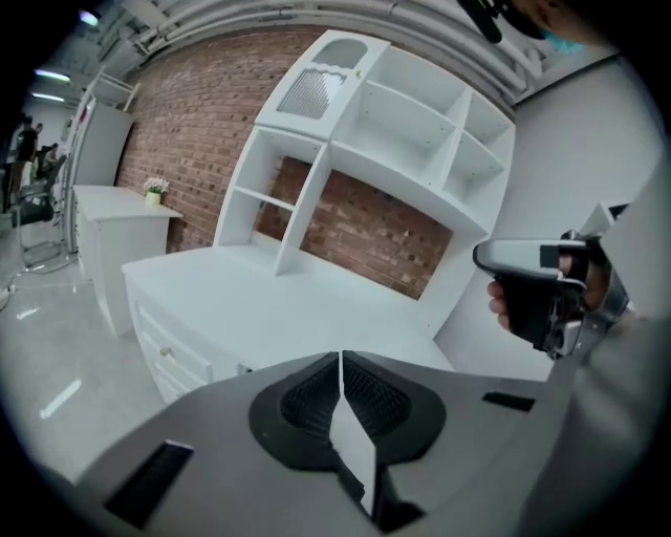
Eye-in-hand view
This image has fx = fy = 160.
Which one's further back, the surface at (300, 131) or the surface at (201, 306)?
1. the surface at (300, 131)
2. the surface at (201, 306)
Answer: 1
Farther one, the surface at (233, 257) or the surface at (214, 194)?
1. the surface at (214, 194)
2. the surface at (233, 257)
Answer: 1
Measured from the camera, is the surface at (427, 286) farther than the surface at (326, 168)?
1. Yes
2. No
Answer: 1
